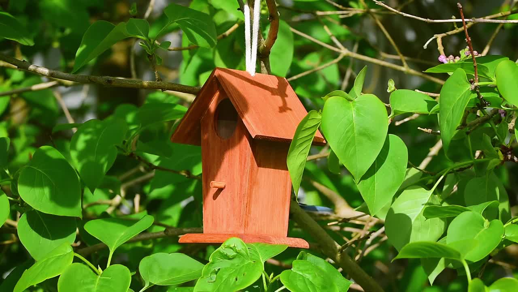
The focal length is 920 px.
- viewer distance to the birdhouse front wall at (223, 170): 87.2 cm
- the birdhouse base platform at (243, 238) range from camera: 82.7 cm
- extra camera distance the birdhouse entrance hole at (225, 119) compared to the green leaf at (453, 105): 17.5 cm
